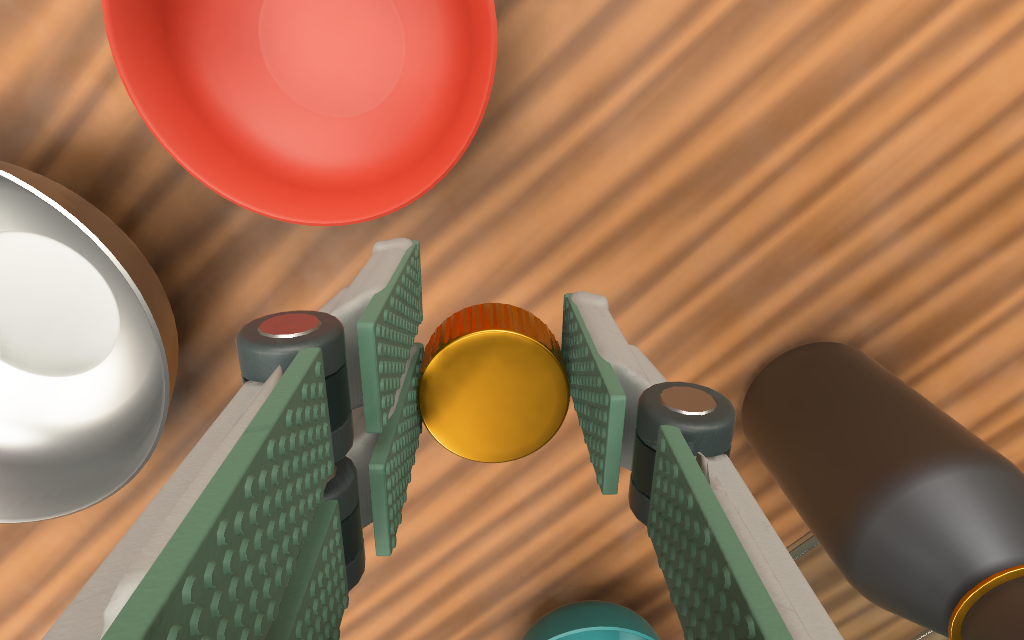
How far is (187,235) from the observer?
0.291 metres

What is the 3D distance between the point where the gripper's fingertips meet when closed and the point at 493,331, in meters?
0.009

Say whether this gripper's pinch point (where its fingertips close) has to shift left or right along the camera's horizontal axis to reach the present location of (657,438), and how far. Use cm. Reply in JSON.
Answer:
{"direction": "right", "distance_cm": 3.5}

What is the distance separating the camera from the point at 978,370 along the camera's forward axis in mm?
342

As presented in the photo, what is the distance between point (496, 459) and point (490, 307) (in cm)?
4.7

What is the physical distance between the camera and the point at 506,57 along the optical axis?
0.268 meters

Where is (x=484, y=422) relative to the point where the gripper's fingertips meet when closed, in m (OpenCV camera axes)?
(-0.003, 0.019, 0.009)

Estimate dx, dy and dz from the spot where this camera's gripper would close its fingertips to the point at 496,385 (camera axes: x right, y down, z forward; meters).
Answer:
(0.001, 0.007, 0.004)

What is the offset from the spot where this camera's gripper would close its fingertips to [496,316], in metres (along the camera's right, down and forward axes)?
(0.001, -0.013, 0.006)

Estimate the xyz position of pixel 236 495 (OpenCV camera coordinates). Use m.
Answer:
(-0.033, 0.021, 0.074)

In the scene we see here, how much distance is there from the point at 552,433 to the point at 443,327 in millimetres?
47

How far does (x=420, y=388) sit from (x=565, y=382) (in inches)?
1.68

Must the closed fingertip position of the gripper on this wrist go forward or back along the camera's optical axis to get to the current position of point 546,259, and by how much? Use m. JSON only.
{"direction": "forward", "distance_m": 0.129}

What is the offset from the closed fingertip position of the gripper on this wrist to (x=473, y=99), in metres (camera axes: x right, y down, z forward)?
(-0.010, -0.097, 0.059)

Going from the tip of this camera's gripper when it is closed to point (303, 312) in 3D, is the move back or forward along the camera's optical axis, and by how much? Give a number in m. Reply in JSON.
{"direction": "back", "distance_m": 0.051}

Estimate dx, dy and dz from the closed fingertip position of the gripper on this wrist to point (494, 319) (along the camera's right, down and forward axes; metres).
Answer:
(0.000, -0.012, 0.005)

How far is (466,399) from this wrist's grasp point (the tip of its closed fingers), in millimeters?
15

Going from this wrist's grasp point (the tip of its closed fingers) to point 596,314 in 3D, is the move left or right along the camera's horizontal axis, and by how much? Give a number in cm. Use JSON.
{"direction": "right", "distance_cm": 2.9}

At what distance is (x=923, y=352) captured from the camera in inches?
13.22

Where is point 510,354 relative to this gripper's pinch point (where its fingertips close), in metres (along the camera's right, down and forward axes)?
(0.005, -0.002, 0.001)
